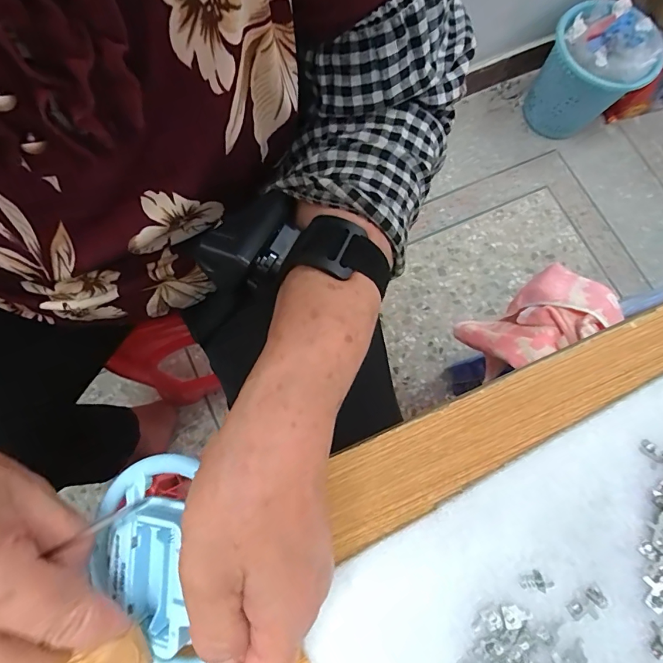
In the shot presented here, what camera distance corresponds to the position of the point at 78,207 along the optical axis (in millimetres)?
234

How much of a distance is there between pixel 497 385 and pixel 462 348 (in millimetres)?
824

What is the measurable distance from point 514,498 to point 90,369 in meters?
0.467

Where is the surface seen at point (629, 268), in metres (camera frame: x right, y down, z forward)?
(0.862, -0.187, 1.232)

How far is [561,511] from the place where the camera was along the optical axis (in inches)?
9.78

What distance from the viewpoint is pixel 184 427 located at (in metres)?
0.957

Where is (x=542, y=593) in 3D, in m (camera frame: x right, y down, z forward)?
(0.113, 0.140, 0.237)

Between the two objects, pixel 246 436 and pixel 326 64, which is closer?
pixel 246 436

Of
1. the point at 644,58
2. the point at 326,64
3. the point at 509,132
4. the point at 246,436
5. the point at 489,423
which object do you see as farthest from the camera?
the point at 509,132

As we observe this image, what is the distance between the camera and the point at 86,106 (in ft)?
0.553

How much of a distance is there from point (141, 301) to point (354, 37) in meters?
0.245

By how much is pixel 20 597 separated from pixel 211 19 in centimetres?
23.6

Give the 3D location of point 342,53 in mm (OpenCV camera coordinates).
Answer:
(6, -156, 226)

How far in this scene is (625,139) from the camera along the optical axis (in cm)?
136.8

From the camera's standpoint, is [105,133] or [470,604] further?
[470,604]

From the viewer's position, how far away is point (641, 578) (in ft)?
0.802

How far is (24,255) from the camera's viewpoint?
24.0 cm

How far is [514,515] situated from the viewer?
9.64 inches

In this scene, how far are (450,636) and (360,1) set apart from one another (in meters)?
0.327

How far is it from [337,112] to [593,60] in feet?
3.917

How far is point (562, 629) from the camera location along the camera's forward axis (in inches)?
9.27

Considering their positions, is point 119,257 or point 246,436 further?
point 119,257

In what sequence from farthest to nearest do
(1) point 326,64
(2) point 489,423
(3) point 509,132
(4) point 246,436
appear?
(3) point 509,132 > (2) point 489,423 > (1) point 326,64 > (4) point 246,436
